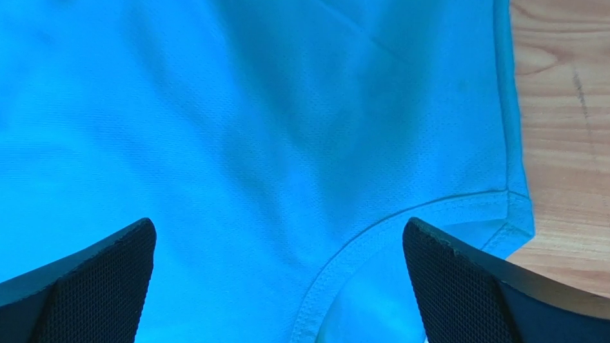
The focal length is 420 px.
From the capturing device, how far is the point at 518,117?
19.0cm

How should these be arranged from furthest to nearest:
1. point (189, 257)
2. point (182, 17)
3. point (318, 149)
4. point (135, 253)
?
point (189, 257), point (318, 149), point (182, 17), point (135, 253)

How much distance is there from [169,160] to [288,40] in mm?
80

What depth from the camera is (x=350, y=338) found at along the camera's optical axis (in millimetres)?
238

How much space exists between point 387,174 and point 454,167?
0.101ft

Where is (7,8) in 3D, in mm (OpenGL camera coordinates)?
(-128, 70, -170)

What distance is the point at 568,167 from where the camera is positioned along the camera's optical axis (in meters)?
0.199

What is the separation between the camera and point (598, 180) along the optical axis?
0.202 metres

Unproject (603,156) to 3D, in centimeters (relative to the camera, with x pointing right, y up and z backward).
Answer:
(13.7, 0.7, -19.7)

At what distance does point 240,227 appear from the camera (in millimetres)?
211

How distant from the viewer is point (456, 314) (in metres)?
0.107

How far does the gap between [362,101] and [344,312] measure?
118 mm

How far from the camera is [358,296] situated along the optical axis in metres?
0.227

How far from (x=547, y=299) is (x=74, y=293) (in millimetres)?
96

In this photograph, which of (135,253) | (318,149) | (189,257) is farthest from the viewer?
(189,257)

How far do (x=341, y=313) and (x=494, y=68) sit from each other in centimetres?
14.6

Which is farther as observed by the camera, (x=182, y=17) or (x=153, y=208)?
(x=153, y=208)

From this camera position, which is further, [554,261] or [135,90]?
[554,261]

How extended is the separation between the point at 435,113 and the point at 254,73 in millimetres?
82

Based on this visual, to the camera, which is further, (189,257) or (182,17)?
(189,257)

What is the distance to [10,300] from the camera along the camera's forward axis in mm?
74

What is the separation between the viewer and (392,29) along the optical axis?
0.176m

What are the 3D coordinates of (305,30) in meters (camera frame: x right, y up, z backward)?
(0.000, 0.059, -0.176)
